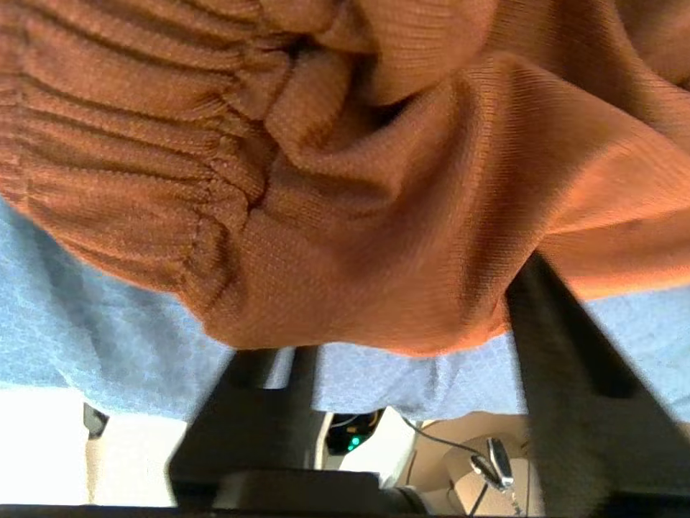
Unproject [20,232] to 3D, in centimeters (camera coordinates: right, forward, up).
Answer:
(-9.3, 14.1, 0.8)

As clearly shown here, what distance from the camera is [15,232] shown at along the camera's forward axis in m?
0.141

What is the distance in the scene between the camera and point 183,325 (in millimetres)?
176

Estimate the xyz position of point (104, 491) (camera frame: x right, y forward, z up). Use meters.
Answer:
(-0.368, 0.739, -0.357)

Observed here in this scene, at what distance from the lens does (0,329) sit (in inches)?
6.65

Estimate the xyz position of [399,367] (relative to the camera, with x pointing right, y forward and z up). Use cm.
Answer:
(2.8, 23.6, -5.5)

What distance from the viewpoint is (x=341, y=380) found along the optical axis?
0.768 ft

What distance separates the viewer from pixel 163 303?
0.535 ft

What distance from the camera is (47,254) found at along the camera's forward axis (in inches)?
5.71

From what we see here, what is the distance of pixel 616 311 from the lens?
251 millimetres

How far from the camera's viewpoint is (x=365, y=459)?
83.5 cm

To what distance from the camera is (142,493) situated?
75.5 cm
